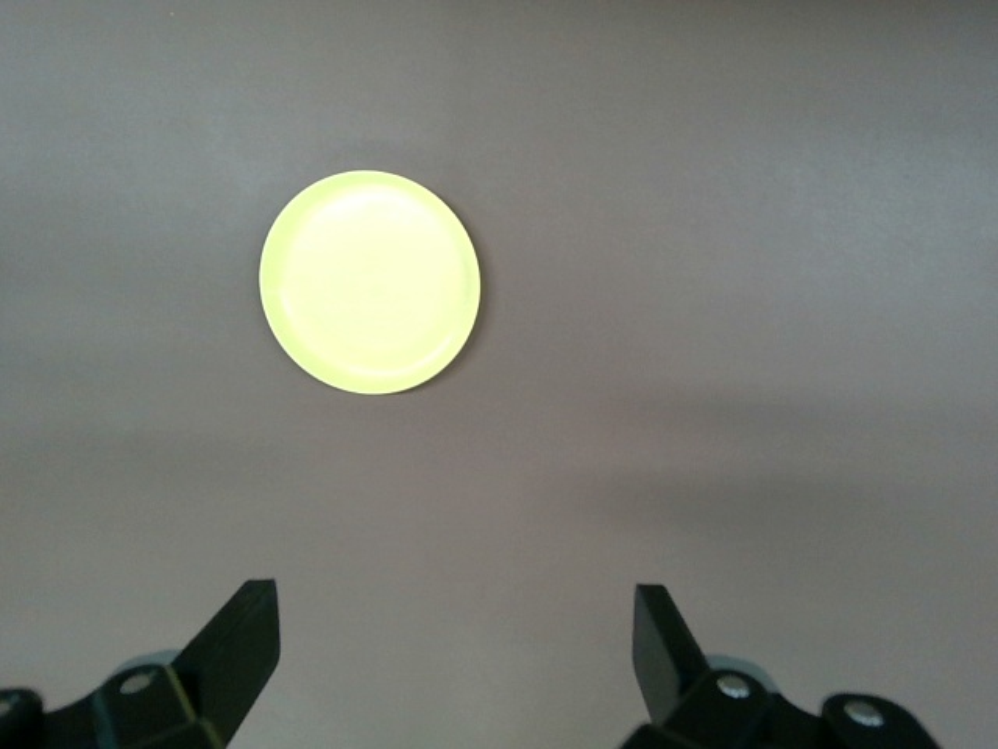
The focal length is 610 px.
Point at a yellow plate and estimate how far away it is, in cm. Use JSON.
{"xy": [368, 264], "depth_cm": 51.4}
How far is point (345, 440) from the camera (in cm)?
54.5
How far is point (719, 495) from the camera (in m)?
0.544
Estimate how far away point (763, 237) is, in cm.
50.8
